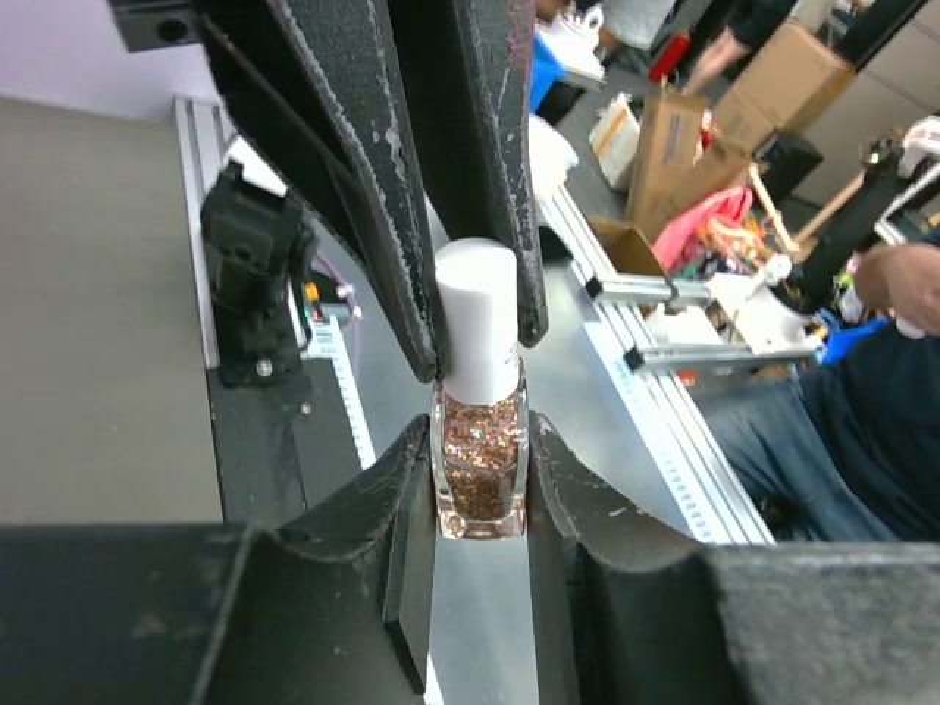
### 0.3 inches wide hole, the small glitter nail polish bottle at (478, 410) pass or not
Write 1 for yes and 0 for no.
0

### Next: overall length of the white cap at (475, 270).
That's around 1.3 inches.

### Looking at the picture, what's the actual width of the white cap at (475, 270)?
Best guess: 0.5 inches.

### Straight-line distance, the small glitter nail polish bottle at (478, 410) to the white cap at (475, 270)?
Close to 1.2 inches.

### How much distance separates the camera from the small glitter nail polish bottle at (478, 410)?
About 4.5 inches.

